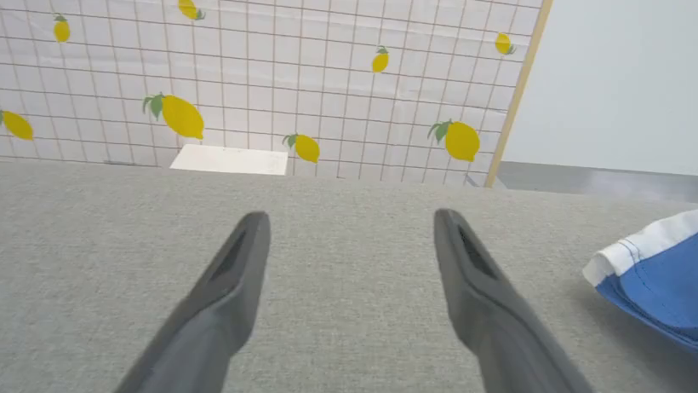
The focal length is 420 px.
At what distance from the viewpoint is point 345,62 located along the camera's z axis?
79.8 centimetres

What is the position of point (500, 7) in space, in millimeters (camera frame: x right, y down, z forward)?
(280, -350, 764)

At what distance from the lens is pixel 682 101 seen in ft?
3.449

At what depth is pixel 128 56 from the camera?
762 mm

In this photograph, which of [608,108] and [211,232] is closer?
[211,232]

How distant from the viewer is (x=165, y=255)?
26.3 centimetres

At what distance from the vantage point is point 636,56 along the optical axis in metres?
0.981

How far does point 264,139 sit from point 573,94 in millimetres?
757

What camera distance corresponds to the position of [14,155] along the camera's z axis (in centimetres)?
85.7

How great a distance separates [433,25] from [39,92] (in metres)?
0.778

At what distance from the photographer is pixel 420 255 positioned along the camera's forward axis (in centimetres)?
29.2

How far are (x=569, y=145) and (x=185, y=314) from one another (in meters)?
1.208

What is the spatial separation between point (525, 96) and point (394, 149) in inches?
14.93

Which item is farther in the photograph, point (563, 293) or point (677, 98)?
point (677, 98)

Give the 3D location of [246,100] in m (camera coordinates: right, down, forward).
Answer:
(-0.206, -0.195, 0.824)

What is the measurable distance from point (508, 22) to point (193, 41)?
1.932 ft

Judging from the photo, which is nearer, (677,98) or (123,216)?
(123,216)

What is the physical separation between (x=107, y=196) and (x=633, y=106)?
3.914 ft

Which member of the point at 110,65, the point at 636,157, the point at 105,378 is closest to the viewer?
the point at 105,378

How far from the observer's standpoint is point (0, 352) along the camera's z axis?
192 mm

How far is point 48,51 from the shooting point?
744 millimetres

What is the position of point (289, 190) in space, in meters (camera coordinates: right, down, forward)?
(-0.052, -0.006, 0.358)

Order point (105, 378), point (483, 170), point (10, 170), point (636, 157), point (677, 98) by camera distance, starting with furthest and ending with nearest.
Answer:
1. point (636, 157)
2. point (677, 98)
3. point (483, 170)
4. point (10, 170)
5. point (105, 378)
